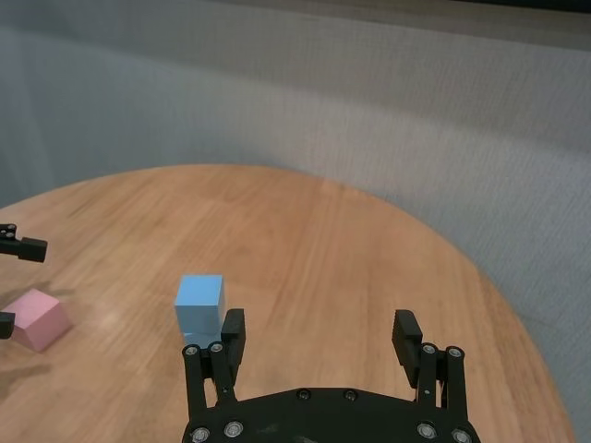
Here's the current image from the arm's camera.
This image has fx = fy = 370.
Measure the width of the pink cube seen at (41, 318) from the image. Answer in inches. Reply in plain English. roughly 1.7 in
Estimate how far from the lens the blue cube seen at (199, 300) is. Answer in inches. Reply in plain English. 10.0 in.
